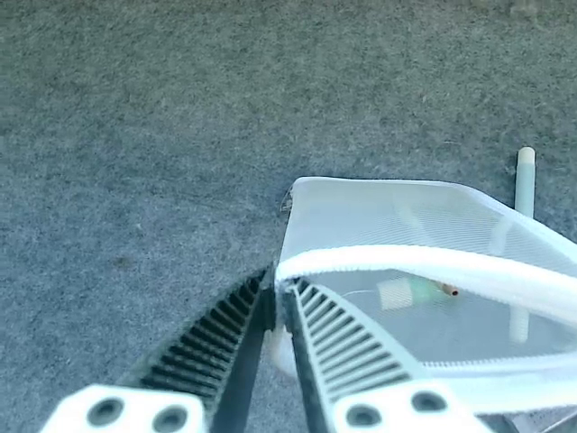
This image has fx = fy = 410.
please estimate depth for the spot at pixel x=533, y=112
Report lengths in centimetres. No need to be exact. 29 cm
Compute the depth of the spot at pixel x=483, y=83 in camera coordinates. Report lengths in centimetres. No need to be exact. 29 cm
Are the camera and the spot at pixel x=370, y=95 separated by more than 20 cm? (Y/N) Y
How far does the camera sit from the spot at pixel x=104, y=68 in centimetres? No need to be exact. 30 cm
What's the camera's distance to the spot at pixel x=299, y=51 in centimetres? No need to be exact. 30 cm
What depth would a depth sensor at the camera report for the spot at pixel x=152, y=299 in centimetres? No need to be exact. 28 cm
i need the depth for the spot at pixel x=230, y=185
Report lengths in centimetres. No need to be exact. 28 cm
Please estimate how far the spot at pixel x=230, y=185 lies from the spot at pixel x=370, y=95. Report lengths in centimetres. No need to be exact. 12 cm
